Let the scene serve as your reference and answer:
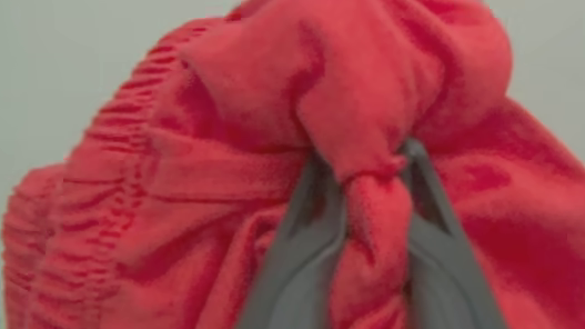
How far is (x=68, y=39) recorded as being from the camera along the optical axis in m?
0.56

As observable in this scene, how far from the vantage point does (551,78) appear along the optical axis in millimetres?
617

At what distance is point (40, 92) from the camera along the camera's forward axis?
577 millimetres

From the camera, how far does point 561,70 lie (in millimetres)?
615

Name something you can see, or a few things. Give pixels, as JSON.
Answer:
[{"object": "gathered elastic waistband", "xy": [96, 210]}]

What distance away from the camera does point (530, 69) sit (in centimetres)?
60.9
